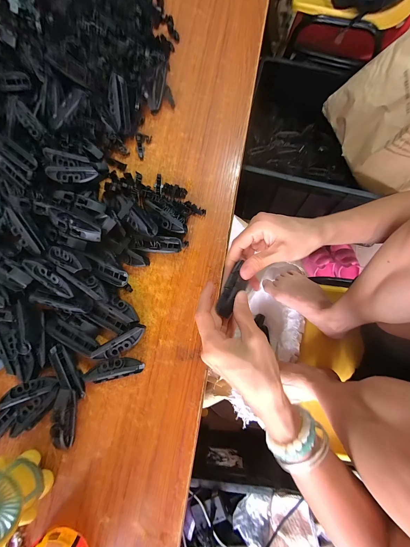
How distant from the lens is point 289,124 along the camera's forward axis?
853 millimetres

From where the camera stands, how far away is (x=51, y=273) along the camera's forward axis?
292mm

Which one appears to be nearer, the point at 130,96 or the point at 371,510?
the point at 371,510

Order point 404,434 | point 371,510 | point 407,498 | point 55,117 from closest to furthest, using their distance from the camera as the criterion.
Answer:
point 407,498 → point 404,434 → point 371,510 → point 55,117

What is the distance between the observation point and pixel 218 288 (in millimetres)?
317

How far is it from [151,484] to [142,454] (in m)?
0.03

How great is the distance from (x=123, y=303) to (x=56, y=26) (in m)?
0.41

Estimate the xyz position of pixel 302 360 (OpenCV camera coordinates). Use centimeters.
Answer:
(20.3, 18.1, 46.8)

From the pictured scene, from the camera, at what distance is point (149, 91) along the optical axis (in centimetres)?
35.9

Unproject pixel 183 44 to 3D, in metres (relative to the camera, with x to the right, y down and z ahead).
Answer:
(-0.036, -0.387, 0.414)

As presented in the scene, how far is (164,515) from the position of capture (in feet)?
0.85

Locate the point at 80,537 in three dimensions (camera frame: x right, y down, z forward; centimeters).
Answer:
(-13.9, 29.6, 25.6)

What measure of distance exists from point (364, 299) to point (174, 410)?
0.28 meters

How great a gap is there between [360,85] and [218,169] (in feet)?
2.15

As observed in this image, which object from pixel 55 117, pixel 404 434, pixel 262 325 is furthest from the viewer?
pixel 262 325

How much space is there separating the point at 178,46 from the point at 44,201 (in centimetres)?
34.7

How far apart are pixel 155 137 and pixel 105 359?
0.34 meters

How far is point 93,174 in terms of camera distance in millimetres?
327

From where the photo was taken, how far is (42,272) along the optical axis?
292mm

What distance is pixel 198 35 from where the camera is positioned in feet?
1.36

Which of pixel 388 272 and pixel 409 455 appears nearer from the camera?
pixel 409 455

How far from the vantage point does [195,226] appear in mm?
340
